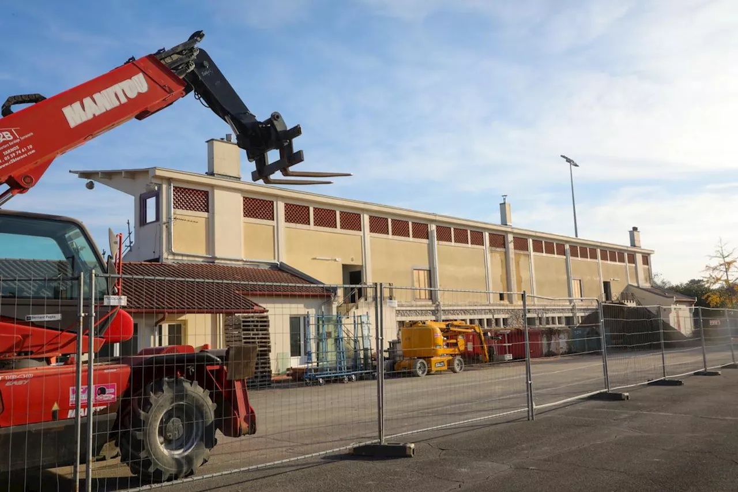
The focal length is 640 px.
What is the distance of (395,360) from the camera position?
18609 millimetres

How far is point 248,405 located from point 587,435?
467cm

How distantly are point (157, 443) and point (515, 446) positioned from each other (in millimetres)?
4374

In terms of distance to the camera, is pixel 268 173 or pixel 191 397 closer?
pixel 191 397

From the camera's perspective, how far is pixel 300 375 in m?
10.1

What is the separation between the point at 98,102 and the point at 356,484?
5.04 meters

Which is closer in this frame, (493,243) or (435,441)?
(435,441)

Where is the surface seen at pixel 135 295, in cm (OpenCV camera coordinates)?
(-483, 101, 1316)

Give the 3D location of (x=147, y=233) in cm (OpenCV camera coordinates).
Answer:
(-880, -48, 2528)

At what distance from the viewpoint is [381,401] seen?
8023 millimetres

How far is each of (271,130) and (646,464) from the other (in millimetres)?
5959

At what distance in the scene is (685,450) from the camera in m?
7.61

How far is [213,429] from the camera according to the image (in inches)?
278

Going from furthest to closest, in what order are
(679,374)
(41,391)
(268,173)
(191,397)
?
1. (679,374)
2. (268,173)
3. (191,397)
4. (41,391)

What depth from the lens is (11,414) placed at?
5.61 meters

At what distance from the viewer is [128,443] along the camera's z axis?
6.37 meters

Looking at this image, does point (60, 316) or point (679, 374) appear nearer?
point (60, 316)

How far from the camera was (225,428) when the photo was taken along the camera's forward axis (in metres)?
7.43

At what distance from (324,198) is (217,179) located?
618cm

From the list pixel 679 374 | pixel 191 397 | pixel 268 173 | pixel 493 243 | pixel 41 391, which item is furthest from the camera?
pixel 493 243

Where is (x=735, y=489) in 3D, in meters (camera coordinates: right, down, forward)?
(3.37, 2.24, 5.86)

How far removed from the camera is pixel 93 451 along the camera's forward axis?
20.8ft

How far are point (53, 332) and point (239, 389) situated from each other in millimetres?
2243
